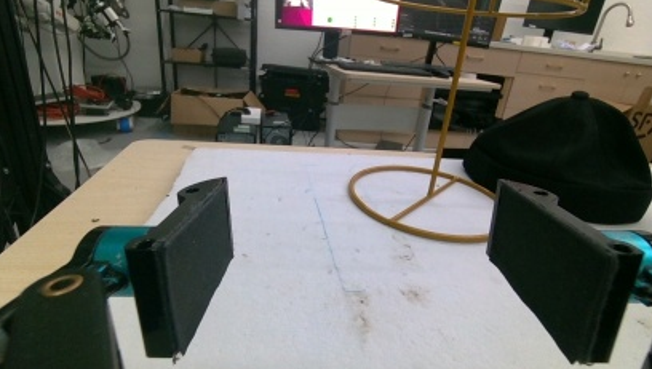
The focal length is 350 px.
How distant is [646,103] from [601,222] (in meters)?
3.112

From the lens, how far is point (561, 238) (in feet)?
0.257

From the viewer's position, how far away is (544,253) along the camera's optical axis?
84 mm

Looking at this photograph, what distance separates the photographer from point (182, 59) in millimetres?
2886

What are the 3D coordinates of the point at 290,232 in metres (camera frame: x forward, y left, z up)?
(0.280, 0.029, -0.039)

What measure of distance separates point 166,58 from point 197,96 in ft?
2.900

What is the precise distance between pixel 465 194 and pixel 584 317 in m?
0.323

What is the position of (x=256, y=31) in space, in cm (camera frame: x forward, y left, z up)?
(290.8, 58.6, 129.3)

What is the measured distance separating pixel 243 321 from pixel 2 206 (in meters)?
1.241

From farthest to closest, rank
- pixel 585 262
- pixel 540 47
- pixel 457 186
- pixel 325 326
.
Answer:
pixel 540 47, pixel 457 186, pixel 325 326, pixel 585 262

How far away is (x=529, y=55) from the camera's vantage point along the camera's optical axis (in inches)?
105.90

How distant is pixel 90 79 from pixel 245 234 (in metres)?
3.275

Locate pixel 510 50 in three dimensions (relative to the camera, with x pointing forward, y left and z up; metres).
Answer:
(2.664, -1.430, 1.041)

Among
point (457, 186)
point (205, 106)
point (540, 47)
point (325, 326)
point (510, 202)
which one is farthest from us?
point (540, 47)

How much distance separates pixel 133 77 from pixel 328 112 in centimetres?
207.5

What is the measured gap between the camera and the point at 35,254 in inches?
10.09

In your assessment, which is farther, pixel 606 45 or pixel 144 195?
pixel 606 45

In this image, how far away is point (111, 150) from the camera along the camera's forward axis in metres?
2.168

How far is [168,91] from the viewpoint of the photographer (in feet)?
9.977

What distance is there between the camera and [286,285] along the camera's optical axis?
8.81 inches

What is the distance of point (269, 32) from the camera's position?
3088 millimetres

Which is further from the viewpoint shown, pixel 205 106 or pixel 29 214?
pixel 205 106

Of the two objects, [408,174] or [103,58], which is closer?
[408,174]
